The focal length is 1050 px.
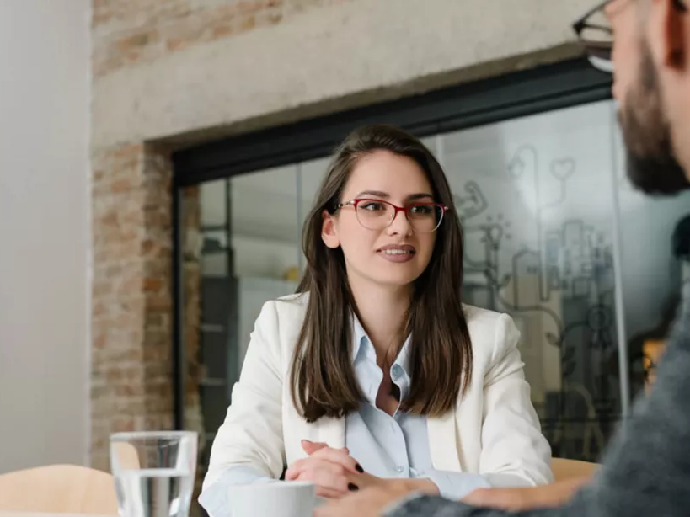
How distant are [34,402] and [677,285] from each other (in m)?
2.72

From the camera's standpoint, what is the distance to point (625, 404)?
3384mm

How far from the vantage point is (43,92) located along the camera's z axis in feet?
15.4

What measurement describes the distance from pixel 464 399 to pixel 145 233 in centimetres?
295

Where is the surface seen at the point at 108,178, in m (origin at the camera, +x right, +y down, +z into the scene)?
(-1.08, -0.36, 4.78)

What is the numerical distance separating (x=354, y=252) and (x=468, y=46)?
1866 millimetres

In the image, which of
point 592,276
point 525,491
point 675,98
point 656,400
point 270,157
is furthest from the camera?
point 270,157

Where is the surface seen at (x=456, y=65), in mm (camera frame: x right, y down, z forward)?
(388, -677, 3701)

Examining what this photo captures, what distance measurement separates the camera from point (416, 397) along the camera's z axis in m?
1.91

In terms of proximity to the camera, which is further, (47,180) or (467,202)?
(47,180)

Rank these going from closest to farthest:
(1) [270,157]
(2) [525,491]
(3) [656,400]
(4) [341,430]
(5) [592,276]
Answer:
(3) [656,400], (2) [525,491], (4) [341,430], (5) [592,276], (1) [270,157]

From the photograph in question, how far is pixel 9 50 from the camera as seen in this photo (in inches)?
179

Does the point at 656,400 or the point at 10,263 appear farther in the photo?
the point at 10,263

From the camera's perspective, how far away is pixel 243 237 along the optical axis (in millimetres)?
4528

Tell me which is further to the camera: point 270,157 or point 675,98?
point 270,157

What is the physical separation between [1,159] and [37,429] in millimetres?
1176

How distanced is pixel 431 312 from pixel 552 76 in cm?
188

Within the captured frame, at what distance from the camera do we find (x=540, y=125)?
12.1ft

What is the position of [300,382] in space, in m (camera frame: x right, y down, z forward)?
(-0.08, 0.23, 1.92)

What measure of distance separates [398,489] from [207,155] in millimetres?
3762

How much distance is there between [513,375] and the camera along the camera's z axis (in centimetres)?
195

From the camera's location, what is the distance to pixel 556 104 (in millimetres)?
3664

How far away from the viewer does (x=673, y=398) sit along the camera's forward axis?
1.71ft
